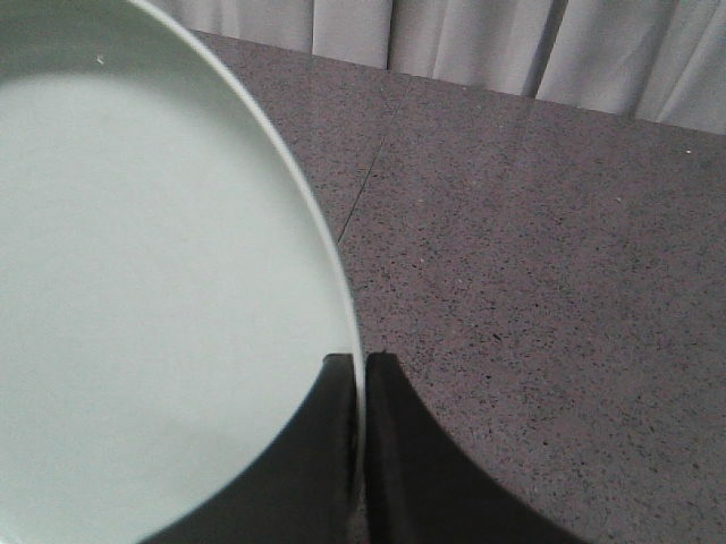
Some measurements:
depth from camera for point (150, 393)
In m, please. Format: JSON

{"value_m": 0.148}

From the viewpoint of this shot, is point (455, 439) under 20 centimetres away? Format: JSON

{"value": false}

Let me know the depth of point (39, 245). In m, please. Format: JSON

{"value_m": 0.150}

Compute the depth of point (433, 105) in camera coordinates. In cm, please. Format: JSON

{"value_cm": 59.4}

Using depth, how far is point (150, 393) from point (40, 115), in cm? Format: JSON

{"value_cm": 7.8}

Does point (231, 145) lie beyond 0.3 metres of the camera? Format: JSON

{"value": false}

